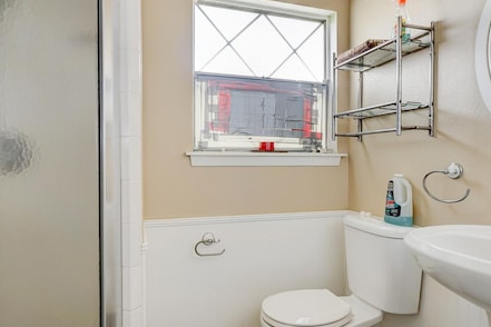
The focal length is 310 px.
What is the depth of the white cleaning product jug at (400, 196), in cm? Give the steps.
Opposite edges: (399, 173), (399, 226)
Real size ≈ 23.9 cm
Size in the image = 226 − 173 = 53 px
Depth = focal length × real size / size in the image = 310 × 23.9 / 53 = 139.8 cm
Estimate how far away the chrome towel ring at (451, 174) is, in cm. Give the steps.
Opposite edges: (422, 187), (463, 171)
Real size ≈ 17.7 cm
Size in the image = √((463 − 422)² + (187 − 171)²) = 44 px
Depth = focal length × real size / size in the image = 310 × 17.7 / 44 = 124.7 cm
